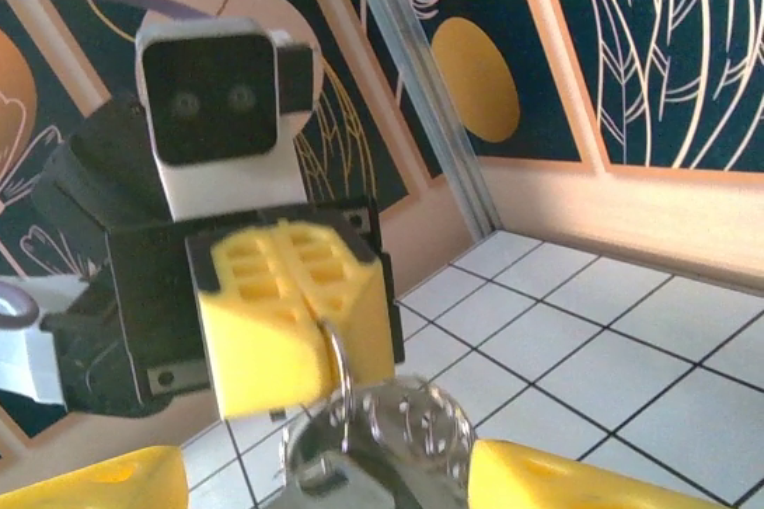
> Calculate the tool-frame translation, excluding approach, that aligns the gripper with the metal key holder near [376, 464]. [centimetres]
right 1.2 cm, down 2.6 cm
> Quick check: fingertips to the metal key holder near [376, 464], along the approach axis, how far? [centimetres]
about 2.7 cm
